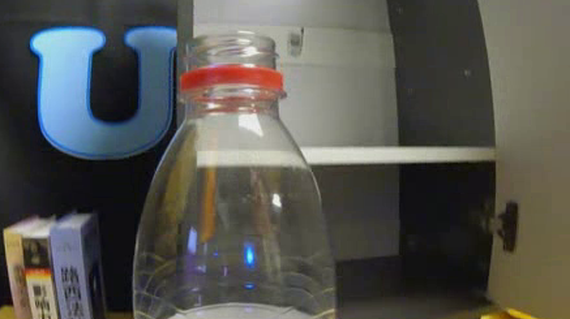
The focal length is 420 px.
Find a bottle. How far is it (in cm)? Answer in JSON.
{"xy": [235, 305], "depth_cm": 9.8}
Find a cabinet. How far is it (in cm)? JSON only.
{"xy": [317, 70], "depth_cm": 66.8}
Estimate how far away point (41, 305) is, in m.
0.402
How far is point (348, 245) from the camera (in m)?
0.661
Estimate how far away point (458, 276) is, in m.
0.488
